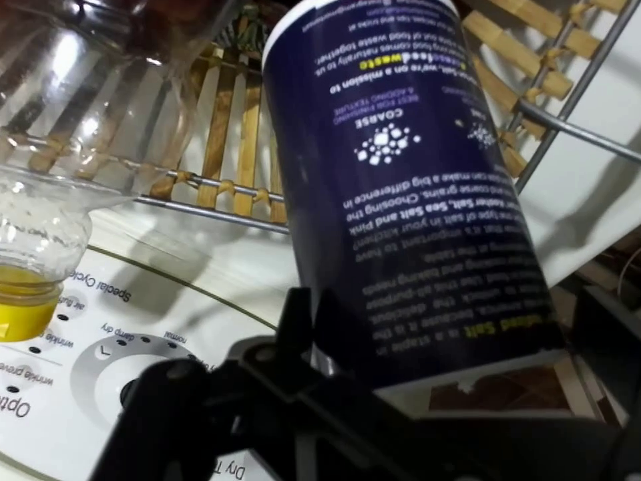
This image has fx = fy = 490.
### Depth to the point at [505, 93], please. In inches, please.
8.0 in

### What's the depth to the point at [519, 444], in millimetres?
86 mm

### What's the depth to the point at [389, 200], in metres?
0.137 m

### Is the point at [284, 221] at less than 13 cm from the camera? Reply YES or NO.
NO

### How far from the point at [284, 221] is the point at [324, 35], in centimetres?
9.2 cm

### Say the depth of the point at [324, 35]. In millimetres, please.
156 mm

